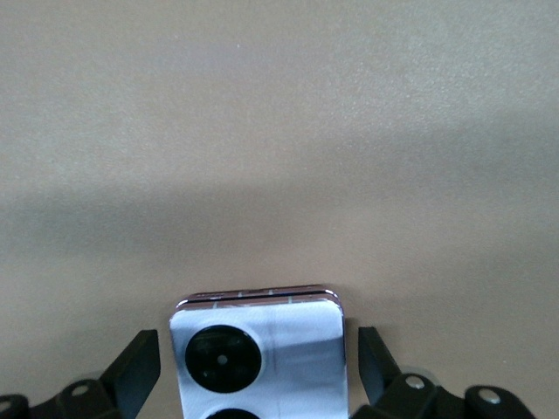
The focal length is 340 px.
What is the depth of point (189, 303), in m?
0.14
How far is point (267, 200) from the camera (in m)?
0.15
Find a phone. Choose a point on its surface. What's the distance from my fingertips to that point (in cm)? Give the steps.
Where the fingertips would meet: at (259, 333), depth ≈ 16.4 cm
Phone: at (259, 353), depth ≈ 13.9 cm
Forward = object depth − fingertip depth = 13.9 − 16.4 = -2.5 cm
Right of the fingertips ≈ 0.2 cm
Down from the fingertips ≈ -0.1 cm
Total distance = √(forward² + right² + down²) = √((-2.5)² + 0.2² + (-0.1)²) = 2.5 cm
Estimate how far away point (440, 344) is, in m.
0.16
